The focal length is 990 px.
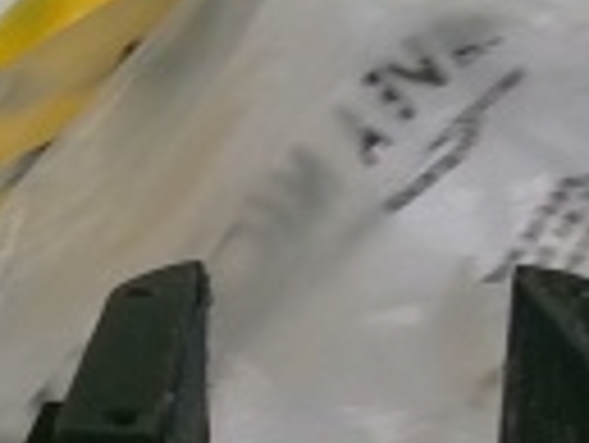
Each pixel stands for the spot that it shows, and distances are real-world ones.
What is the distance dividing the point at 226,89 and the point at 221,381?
0.180 feet

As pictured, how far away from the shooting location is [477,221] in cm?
21.4

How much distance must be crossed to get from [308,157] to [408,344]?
0.04 m

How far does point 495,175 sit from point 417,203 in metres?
0.02

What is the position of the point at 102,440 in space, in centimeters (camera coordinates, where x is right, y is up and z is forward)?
(-1.5, -1.7, 7.4)

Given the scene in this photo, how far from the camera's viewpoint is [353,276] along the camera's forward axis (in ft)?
0.63

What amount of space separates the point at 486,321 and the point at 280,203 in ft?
0.15

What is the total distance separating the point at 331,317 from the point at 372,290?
0.01 metres

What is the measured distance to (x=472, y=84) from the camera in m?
0.24

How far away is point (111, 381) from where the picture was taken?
8.1 cm

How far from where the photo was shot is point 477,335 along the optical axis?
19.3 cm

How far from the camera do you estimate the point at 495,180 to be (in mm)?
223

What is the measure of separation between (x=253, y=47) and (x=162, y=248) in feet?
0.15

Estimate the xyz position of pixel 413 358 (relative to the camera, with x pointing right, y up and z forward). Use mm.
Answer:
(22, -26, 187)

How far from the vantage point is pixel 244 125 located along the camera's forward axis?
188 mm

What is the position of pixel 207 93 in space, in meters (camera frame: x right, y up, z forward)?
(-0.016, 0.023, 0.185)

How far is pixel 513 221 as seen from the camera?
0.706 feet

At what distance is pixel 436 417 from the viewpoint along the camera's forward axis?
7.10 inches
